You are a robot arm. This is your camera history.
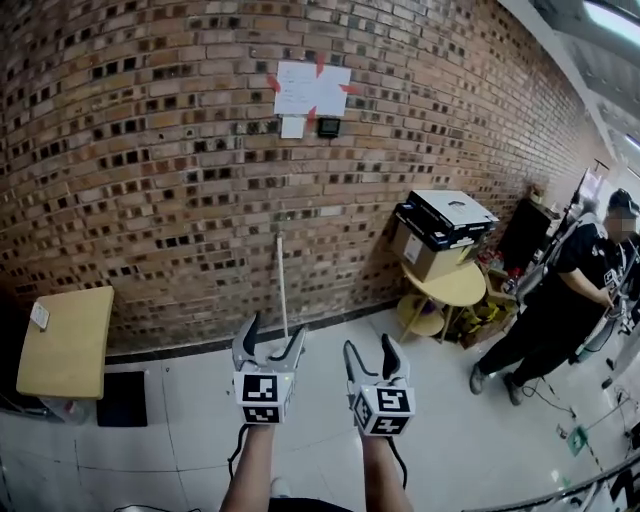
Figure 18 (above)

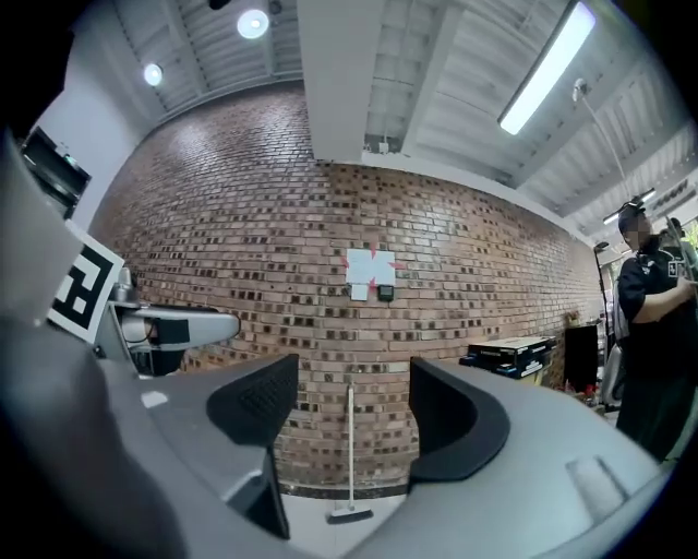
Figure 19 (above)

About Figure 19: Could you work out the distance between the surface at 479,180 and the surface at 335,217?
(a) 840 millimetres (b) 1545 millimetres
(b) 1545 millimetres
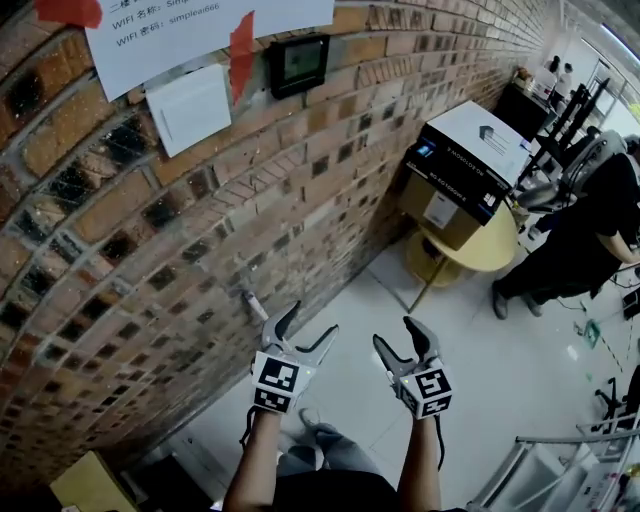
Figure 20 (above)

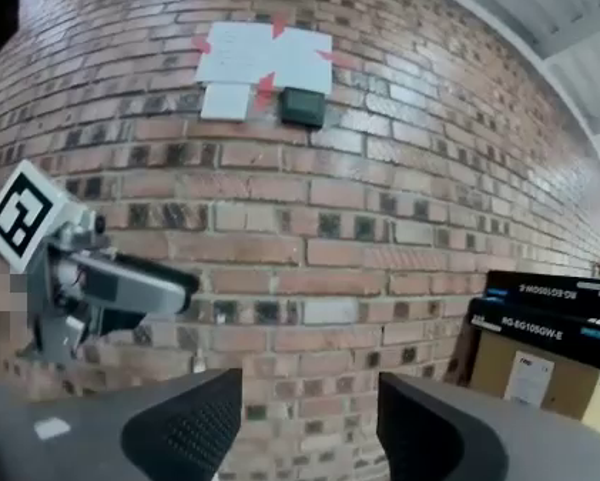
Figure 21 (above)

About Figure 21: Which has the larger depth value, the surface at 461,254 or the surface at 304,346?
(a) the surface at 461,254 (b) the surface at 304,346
(a) the surface at 461,254
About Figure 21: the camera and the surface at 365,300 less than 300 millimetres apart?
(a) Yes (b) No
(b) No
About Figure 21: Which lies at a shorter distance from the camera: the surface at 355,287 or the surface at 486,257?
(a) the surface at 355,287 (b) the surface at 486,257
(a) the surface at 355,287
